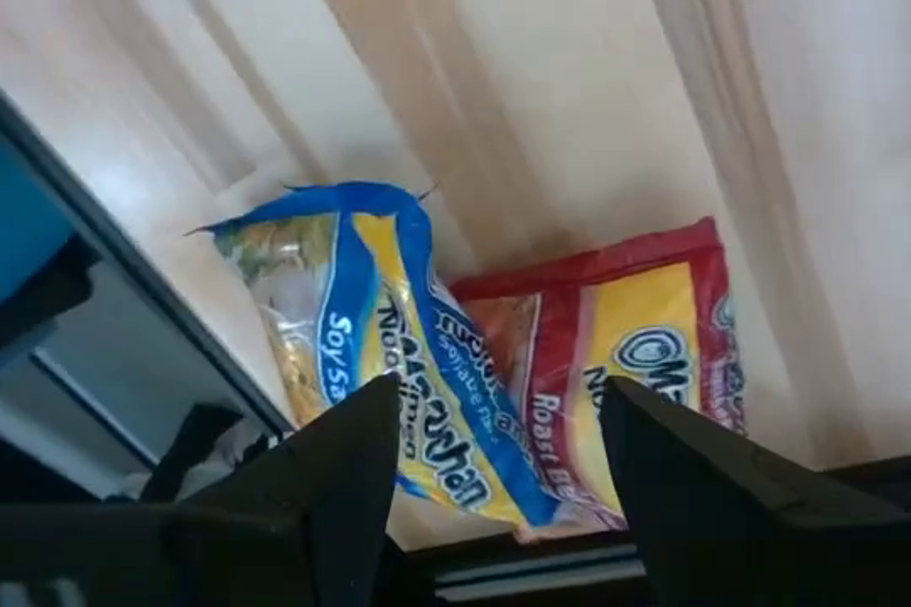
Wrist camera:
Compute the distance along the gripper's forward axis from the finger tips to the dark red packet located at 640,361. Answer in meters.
0.052
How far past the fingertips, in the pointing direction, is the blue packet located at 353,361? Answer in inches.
2.5
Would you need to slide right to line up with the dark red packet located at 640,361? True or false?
true
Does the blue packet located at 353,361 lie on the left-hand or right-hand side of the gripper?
left
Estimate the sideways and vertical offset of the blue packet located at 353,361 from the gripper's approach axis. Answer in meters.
0.043 to the left; 0.024 down
